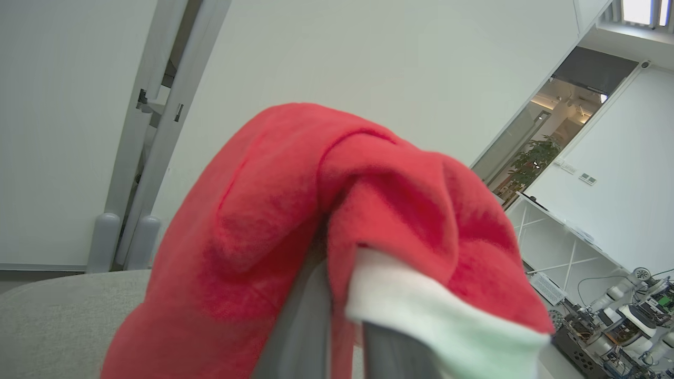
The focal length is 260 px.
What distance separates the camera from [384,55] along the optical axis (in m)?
0.565

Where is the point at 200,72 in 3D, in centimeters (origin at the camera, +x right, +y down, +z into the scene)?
(-23.2, -19.7, 43.6)

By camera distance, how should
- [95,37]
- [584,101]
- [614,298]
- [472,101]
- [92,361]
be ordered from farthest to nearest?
[584,101] → [614,298] → [472,101] → [95,37] → [92,361]

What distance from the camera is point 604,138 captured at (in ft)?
8.994

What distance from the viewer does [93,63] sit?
0.364 m

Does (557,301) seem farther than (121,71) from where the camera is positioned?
Yes

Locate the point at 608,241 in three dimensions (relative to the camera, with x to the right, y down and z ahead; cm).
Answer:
(272.7, 53.6, 247.0)

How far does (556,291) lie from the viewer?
8.539 ft

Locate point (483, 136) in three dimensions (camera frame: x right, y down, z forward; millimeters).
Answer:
(545, -190, 952)

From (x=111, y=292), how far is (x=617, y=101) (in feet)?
14.075

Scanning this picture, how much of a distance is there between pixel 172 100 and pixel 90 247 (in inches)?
14.83

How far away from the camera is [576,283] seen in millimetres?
2598

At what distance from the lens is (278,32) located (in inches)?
17.72

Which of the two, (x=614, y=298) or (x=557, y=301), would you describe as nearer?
(x=614, y=298)

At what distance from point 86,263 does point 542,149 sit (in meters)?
4.784

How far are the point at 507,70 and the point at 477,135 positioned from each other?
0.224 m

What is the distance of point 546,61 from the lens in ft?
2.778

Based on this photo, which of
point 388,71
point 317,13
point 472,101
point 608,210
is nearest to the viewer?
point 317,13

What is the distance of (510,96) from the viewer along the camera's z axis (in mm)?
872

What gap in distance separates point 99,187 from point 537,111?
5044mm

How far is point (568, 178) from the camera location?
292.4cm

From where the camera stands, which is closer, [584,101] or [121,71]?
[121,71]

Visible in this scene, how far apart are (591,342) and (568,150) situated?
7.400 feet
